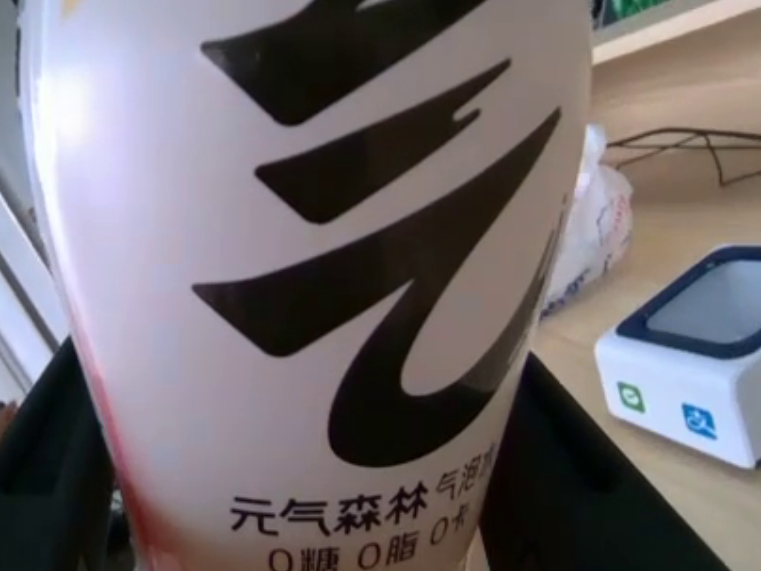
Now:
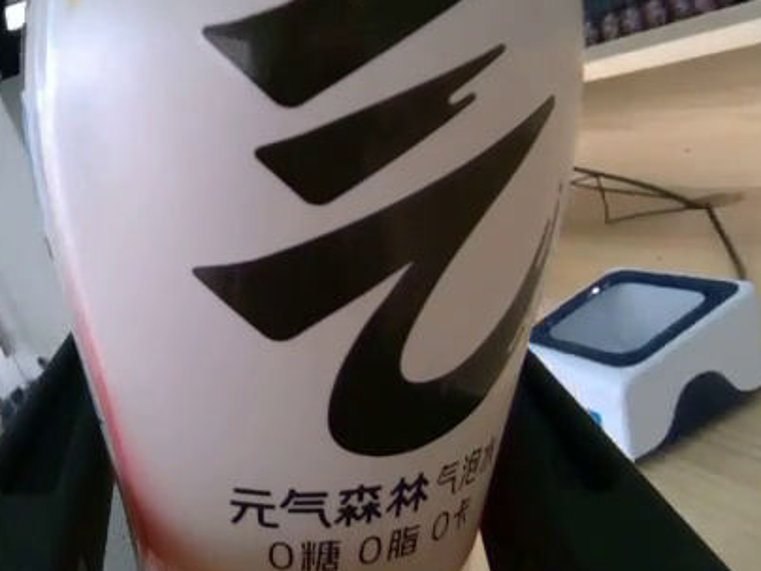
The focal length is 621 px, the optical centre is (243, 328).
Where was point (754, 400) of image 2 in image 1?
out of view
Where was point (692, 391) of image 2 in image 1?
out of view
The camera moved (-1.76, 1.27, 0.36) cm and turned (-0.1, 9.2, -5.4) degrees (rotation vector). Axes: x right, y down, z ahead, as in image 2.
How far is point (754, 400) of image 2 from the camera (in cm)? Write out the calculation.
Same point in image 1: out of view, so can't triangulate
Depth ≈ 31.7 cm
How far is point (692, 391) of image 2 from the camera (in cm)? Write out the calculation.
Same point in image 1: out of view, so can't triangulate
Depth ≈ 31.0 cm
